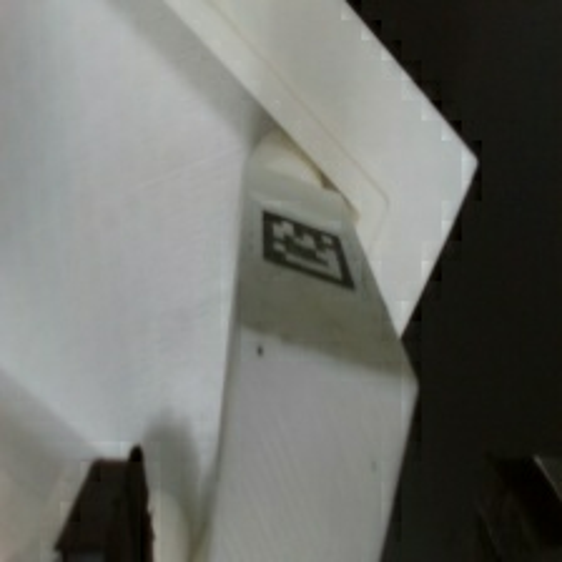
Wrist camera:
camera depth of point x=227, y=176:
15.8 cm
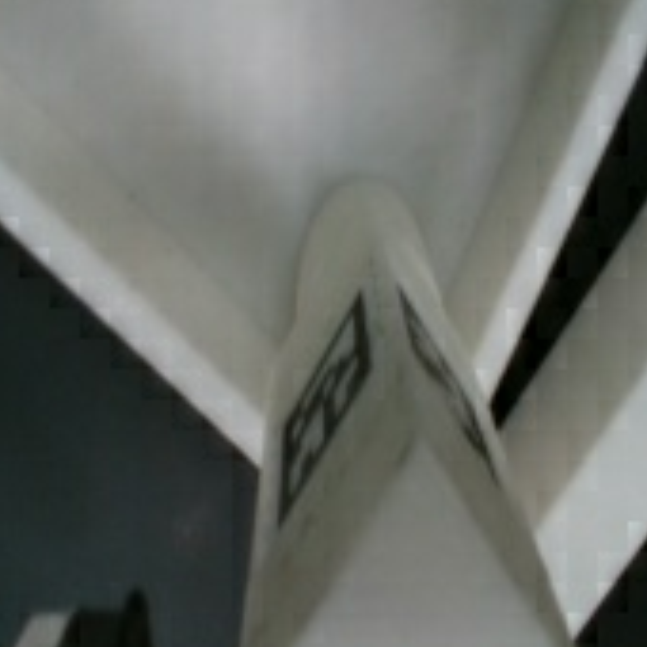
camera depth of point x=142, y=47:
14.0 cm
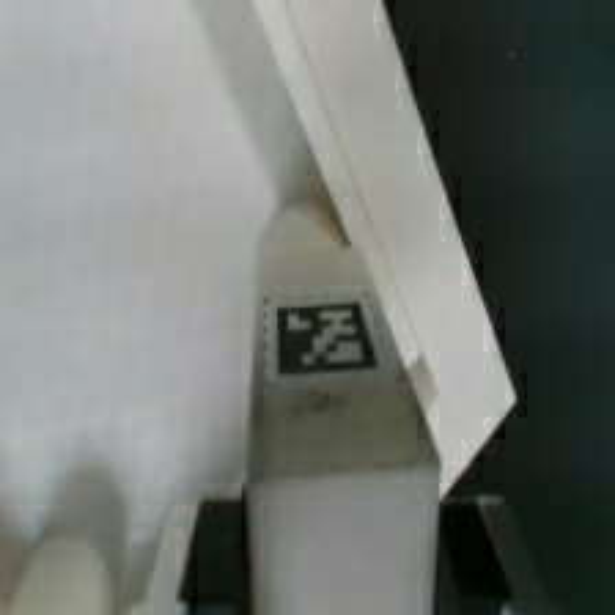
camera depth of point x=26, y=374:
15.1 cm
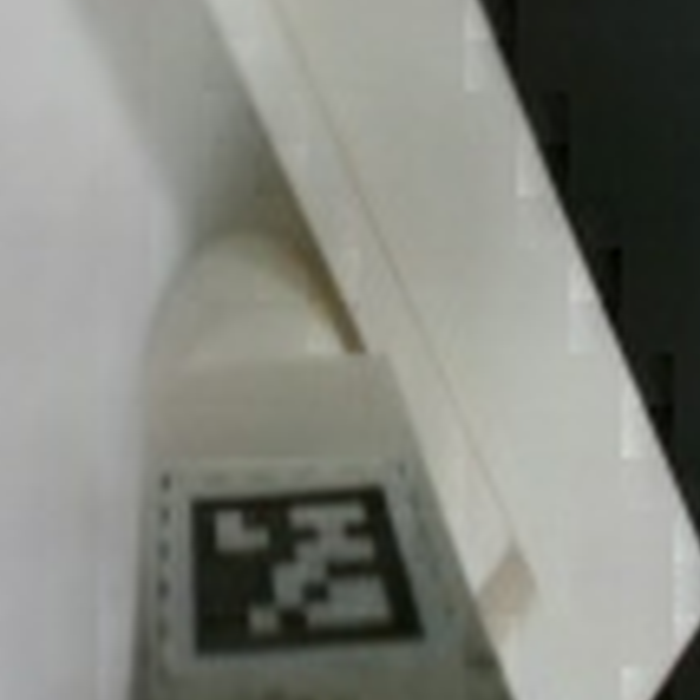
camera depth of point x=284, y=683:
7.6 cm
